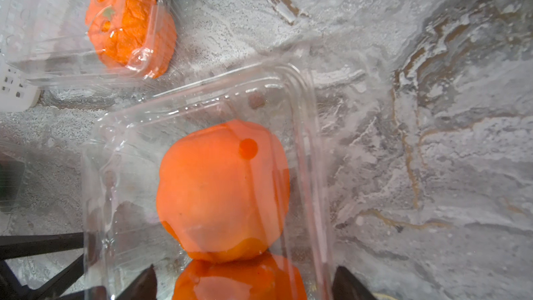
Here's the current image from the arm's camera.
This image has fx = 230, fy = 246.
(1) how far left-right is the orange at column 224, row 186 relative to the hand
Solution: 9mm to the left.
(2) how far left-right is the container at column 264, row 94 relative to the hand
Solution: 17mm to the right.
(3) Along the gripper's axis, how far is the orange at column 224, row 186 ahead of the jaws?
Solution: Roughly 36mm.
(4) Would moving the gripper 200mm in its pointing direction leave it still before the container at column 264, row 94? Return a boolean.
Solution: False
